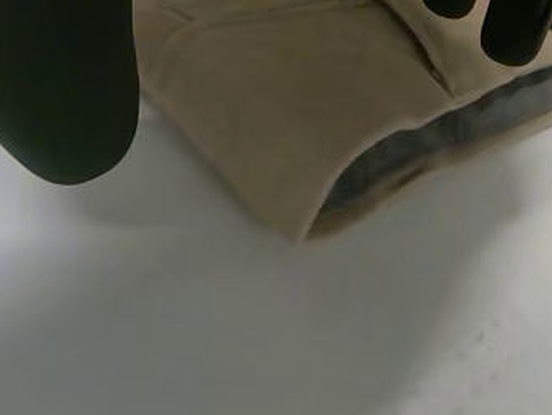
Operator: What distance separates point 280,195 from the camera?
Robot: 12.9 centimeters
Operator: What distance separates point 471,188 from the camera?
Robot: 16.2 centimeters
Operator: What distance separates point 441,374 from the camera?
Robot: 12.6 centimeters
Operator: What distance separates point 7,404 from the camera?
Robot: 10.0 centimeters
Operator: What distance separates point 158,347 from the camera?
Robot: 11.1 centimeters
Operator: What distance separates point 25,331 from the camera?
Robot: 10.7 centimeters
